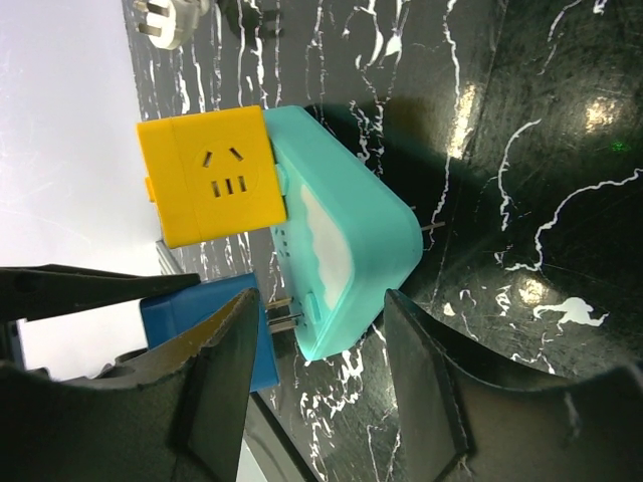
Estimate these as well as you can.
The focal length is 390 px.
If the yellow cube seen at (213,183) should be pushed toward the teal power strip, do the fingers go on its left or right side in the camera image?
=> Left.
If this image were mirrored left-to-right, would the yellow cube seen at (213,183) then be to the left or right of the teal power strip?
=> Right.
